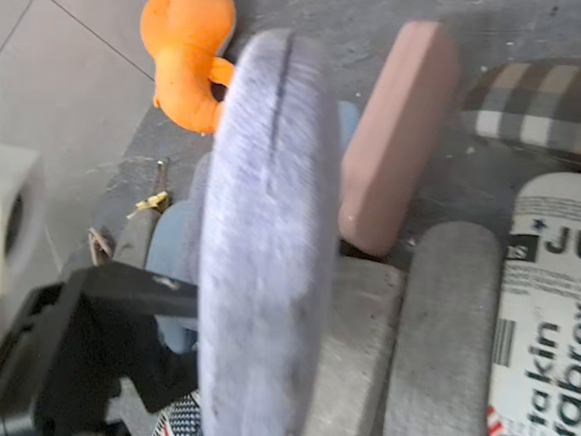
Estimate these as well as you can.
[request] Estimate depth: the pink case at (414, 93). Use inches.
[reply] 14.7 inches
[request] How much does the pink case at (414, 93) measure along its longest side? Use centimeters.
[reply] 16.1 centimeters
